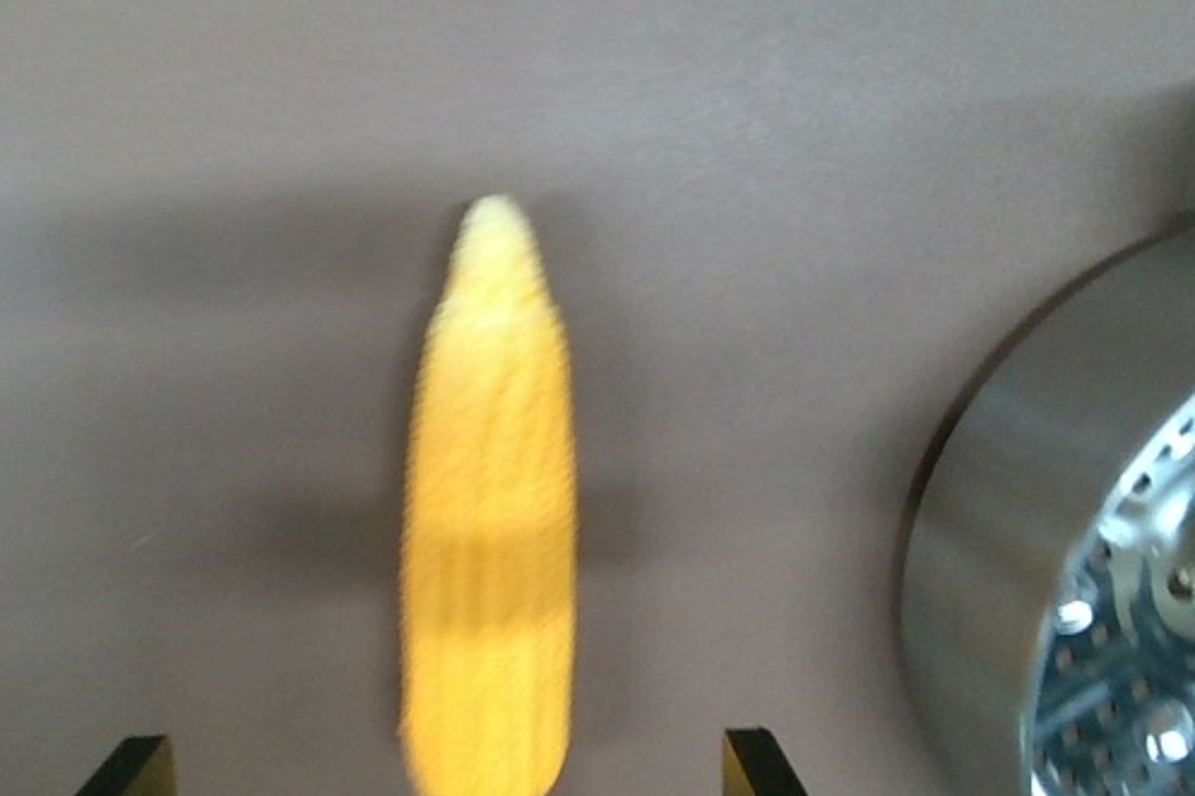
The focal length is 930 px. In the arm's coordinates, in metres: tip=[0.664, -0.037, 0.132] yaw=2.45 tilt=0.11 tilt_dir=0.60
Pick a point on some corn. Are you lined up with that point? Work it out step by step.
Corn: pixel (489, 554)
Going straight down, the gripper lands at: (478, 563)
Error right in the image ≈ 0.003 m
Error up in the image ≈ 0.003 m
Image right, in the arm's axes = (cos(yaw), sin(yaw)) = (cos(2.45), sin(2.45)) = (-0.770, 0.638)
Image up, in the arm's axes = (-sin(yaw), cos(yaw)) = (-0.638, -0.770)
Move = error right · image right + error up · image up = 0.003 · (-0.770, 0.638) + 0.003 · (-0.638, -0.770) = (-0.004, 0.000) m
New position = tip + move = (0.664, -0.037) + (-0.004, 0.000) = (0.660, -0.037) m
Distance to move = √((-0.004)² + 0.000²) = 0.004 m
Lined up (within 0.02 m)? 0.004 < 0.02, so yes
